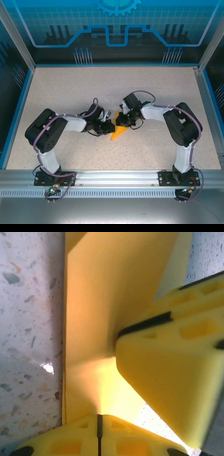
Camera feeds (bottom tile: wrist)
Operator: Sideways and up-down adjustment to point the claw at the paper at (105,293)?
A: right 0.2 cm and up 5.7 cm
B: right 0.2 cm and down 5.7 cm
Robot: A
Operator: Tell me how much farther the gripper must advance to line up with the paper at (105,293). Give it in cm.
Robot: 0.9 cm
